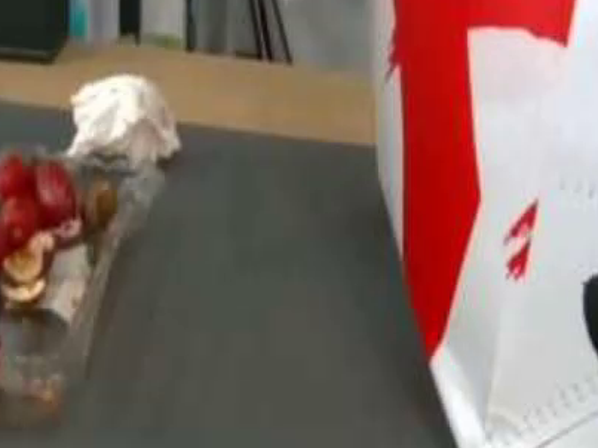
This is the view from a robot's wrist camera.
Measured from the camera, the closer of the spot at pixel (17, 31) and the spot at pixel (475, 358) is the spot at pixel (475, 358).
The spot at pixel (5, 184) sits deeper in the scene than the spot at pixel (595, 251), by 12.1cm.
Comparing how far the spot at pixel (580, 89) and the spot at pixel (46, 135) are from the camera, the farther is the spot at pixel (46, 135).
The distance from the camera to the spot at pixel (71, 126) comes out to 56.9cm.
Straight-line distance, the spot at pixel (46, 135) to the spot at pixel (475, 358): 37.6cm.
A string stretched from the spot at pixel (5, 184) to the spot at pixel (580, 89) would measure 28.7cm.
